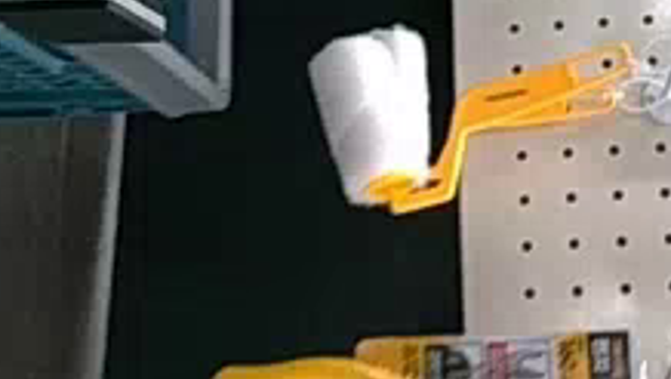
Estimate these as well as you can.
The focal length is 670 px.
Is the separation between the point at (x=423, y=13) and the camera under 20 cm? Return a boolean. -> False
